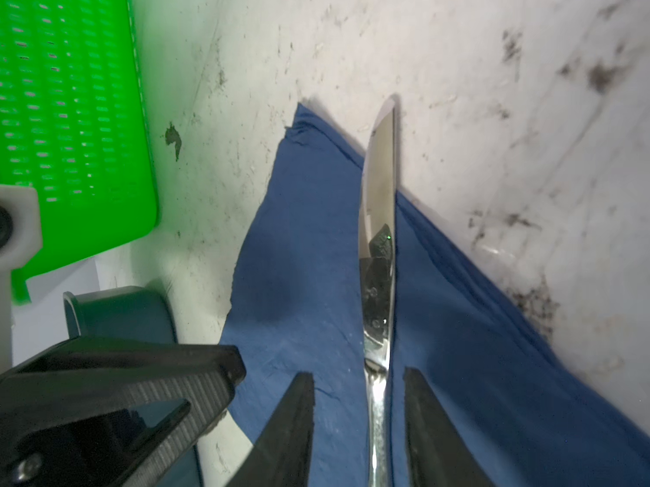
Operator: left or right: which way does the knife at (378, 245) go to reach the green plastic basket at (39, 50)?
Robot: left
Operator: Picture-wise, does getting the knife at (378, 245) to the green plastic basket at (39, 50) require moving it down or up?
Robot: up
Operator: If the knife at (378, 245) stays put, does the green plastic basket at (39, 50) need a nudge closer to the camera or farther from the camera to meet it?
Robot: closer
